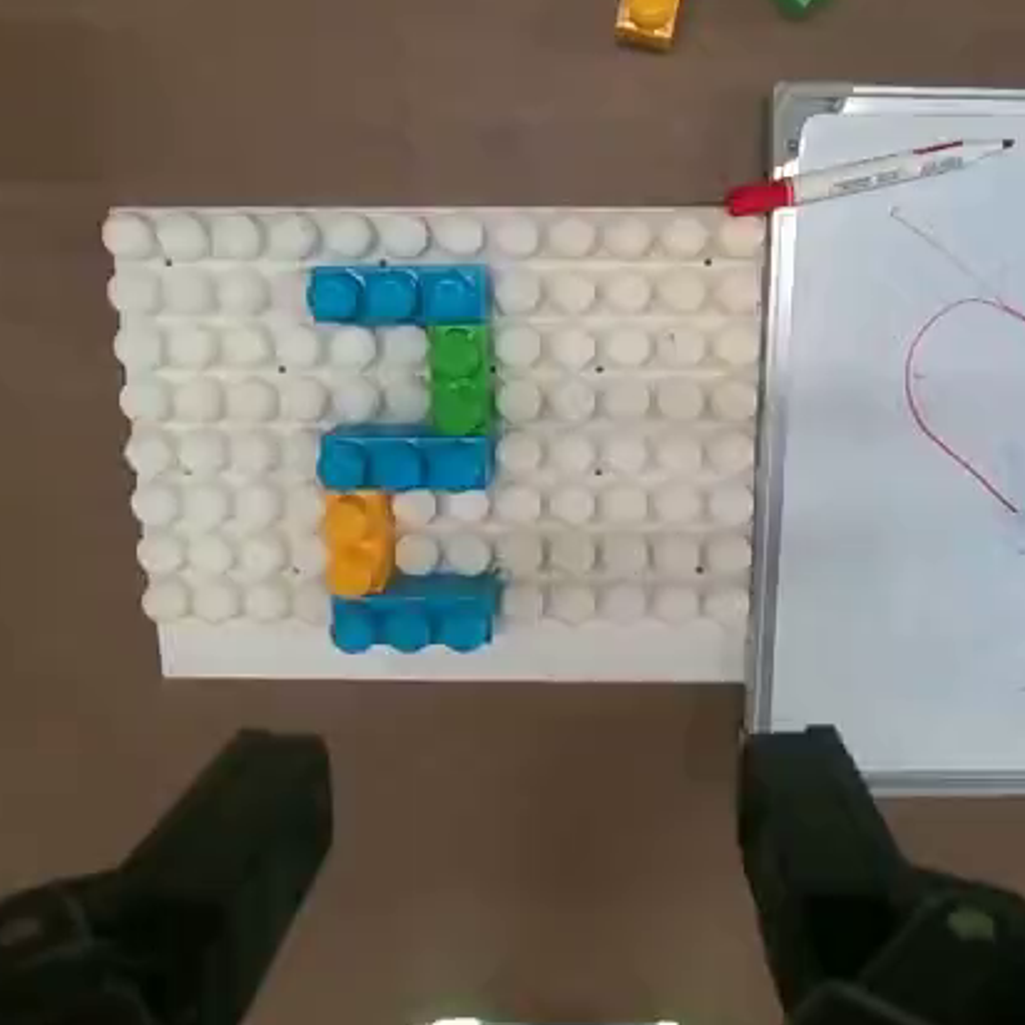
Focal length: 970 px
Is the white baseplate wider than 50 cm across?
No
To get the white baseplate over to the whiteboard at x=983, y=533, would it have to go right or left in the image?
Right
Picture-wise, does getting the white baseplate to the blue block at x=376, y=297 require moving it down or up?
Up
